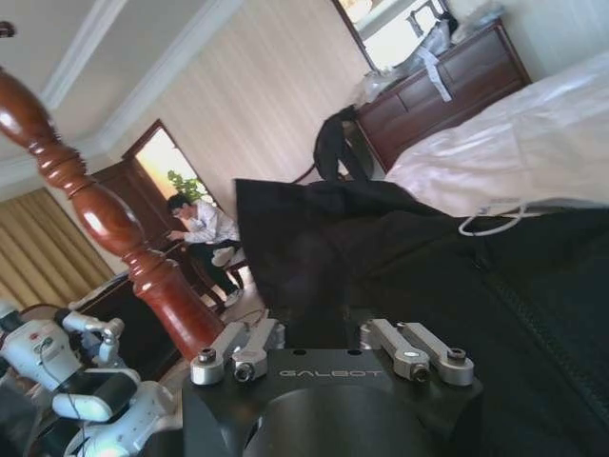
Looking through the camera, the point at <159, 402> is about 2.12 m away.
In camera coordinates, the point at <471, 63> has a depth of 2.51 m.
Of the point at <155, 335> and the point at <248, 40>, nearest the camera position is the point at <155, 335>.
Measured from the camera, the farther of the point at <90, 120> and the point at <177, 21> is the point at <90, 120>.
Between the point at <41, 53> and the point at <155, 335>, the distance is 2.38 m.
